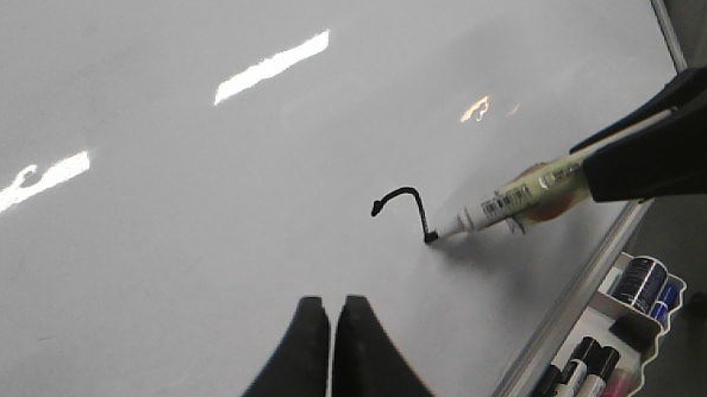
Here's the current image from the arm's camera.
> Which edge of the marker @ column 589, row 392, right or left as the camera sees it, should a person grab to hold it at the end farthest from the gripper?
right
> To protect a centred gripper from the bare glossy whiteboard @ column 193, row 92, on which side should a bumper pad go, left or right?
left
